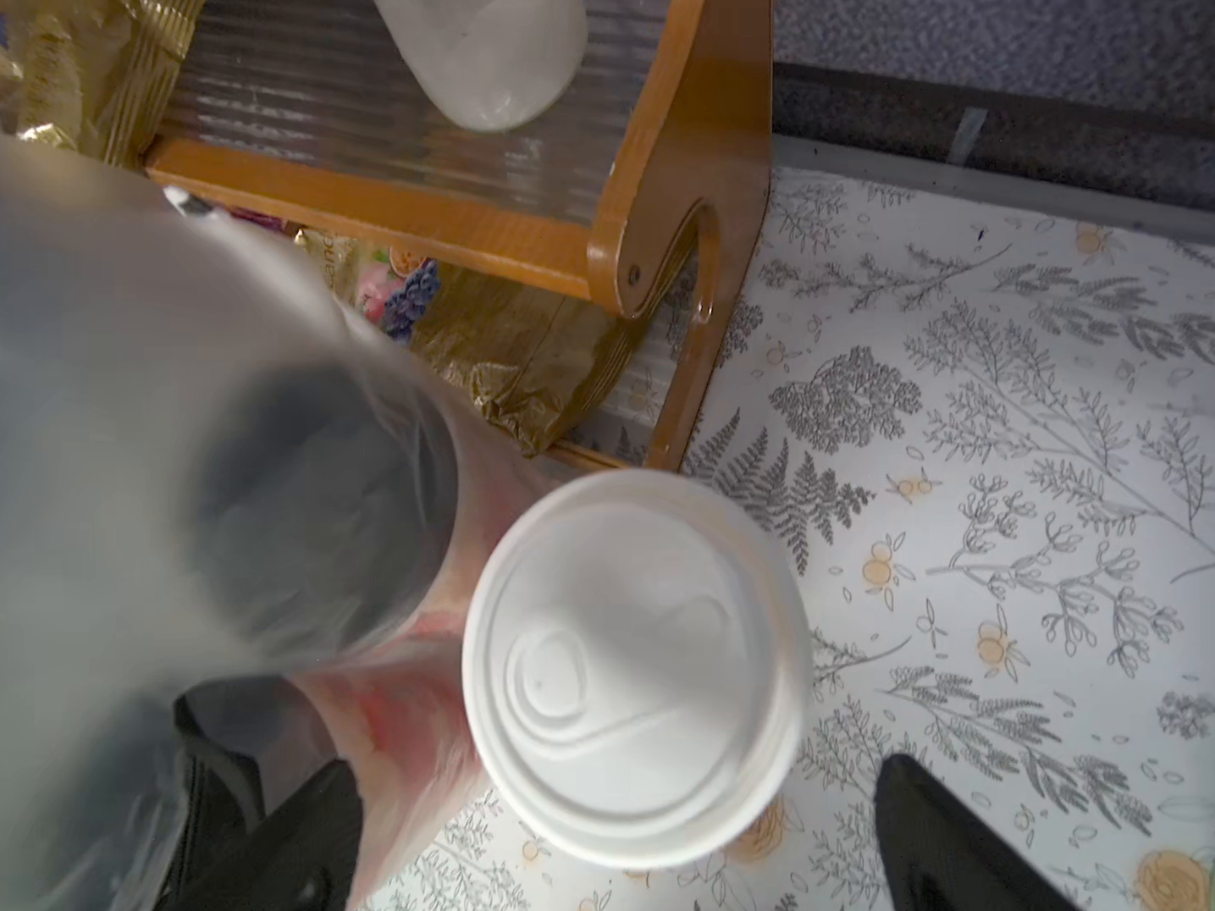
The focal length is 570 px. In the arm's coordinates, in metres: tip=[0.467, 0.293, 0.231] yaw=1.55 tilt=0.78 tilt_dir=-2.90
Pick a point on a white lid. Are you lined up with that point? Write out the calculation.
White lid: pixel (635, 666)
Where the gripper would land if it went straight down: (652, 753)
Error right in the image ≈ -0.003 m
Error up in the image ≈ 0.017 m
Image right, in the arm's axes = (cos(yaw), sin(yaw)) = (cos(1.55), sin(1.55)) = (0.021, 1.000)
Image up, in the arm's axes = (-sin(yaw), cos(yaw)) = (-1.000, 0.021)
Move = error right · image right + error up · image up = -0.003 · (0.021, 1.000) + 0.017 · (-1.000, 0.021) = (-0.017, -0.003) m
New position = tip + move = (0.467, 0.293) + (-0.017, -0.003) = (0.450, 0.290) m
Length of the move = √((-0.017)² + (-0.003)²) = 0.017 m
Lined up (within 0.02 m)? 0.017 < 0.02, so yes
